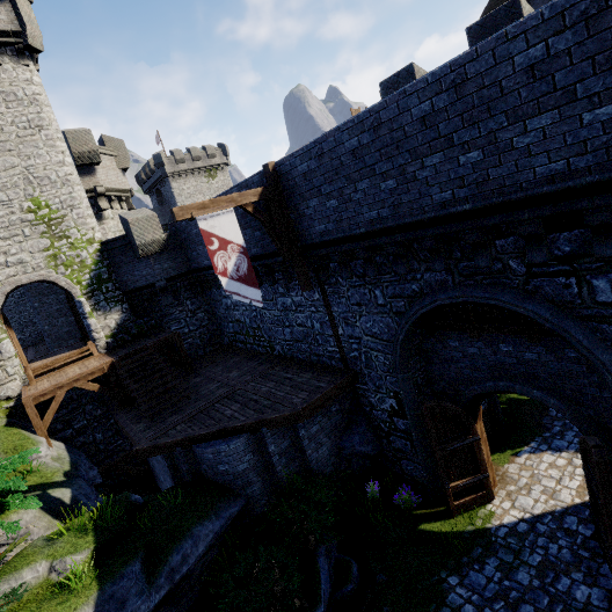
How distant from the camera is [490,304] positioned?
7.73m

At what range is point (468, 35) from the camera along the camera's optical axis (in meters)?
9.49

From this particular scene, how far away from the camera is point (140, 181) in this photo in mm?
55870

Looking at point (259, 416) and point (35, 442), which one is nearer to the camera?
point (259, 416)

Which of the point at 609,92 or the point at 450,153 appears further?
the point at 450,153

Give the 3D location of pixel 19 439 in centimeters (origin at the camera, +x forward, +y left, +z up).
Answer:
(1304, 1007, -466)

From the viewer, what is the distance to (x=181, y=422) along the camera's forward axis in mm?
12449

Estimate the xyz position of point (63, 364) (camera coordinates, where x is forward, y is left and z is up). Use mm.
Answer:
(16610, 10963, -2596)

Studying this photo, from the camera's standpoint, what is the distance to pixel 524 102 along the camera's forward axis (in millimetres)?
5703

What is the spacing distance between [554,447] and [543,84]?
36.8 feet

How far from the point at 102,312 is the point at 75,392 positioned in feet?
12.1

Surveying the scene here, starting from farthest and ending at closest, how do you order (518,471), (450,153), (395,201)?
(518,471), (395,201), (450,153)

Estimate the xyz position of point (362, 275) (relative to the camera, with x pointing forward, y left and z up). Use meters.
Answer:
(10.46, -1.57, 0.89)

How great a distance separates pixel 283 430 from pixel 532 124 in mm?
9698

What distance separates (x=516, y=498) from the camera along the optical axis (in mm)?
10964

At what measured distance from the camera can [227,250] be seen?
9634 mm

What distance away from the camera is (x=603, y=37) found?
4.80m

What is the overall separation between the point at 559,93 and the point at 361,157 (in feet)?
12.7

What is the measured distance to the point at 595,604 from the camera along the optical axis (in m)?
8.13

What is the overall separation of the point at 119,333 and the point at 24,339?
61.2 ft

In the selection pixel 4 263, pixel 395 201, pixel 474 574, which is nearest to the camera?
pixel 395 201

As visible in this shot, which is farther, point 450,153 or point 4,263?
point 4,263

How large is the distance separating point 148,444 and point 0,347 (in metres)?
8.68
